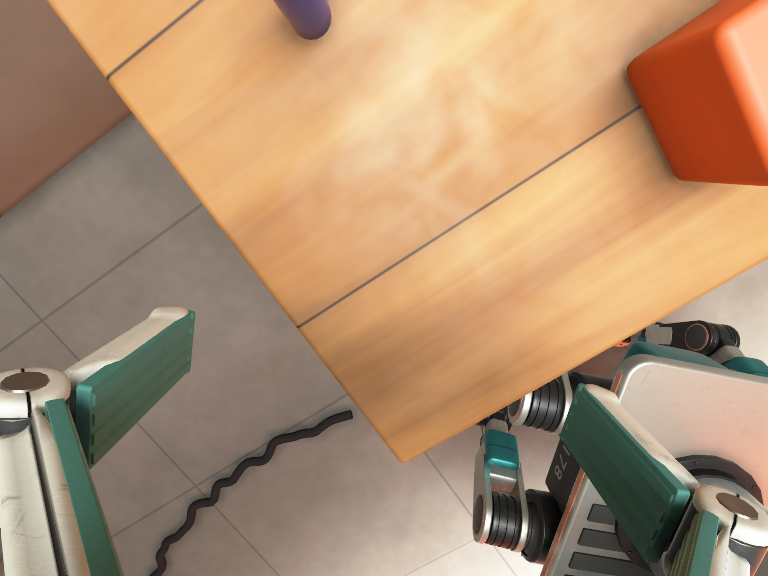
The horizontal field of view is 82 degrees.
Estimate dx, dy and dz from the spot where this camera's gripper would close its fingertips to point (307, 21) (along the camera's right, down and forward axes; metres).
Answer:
(-0.029, -0.133, -0.003)

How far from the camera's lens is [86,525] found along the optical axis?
0.234ft

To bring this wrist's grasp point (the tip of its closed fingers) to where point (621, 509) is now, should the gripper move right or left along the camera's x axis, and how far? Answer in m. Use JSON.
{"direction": "right", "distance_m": 0.070}

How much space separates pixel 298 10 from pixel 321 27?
0.028 m

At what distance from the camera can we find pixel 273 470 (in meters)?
1.249

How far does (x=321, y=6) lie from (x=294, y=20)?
0.44 inches

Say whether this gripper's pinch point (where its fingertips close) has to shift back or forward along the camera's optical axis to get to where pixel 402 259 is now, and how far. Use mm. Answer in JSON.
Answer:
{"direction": "forward", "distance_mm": 48}

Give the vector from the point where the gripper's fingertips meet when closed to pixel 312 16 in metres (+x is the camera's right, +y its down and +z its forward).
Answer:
(-0.027, -0.134, -0.005)

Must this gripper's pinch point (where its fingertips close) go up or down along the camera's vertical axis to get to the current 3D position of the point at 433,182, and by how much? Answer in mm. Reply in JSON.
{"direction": "up", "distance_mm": 82}

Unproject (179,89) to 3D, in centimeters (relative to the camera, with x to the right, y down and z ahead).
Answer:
(-9.0, -8.7, 19.6)

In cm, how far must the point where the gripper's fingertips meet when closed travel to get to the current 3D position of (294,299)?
7.5

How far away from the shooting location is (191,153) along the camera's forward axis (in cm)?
20.3

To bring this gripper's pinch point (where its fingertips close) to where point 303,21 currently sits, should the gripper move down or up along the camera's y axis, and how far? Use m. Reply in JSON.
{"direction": "up", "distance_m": 0.133}

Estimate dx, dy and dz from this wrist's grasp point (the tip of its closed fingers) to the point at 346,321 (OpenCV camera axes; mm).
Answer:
(-19, -16, 56)

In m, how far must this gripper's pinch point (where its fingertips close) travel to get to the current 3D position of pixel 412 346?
0.062

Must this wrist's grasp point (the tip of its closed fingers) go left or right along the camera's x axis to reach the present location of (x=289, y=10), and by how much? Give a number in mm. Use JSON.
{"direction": "left", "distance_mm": 33}

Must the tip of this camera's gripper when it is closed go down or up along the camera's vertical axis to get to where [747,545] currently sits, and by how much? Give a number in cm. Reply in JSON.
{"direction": "down", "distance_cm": 2.7}

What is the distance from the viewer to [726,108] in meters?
0.152

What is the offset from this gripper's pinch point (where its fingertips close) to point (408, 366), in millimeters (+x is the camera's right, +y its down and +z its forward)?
(12, 8, 63)
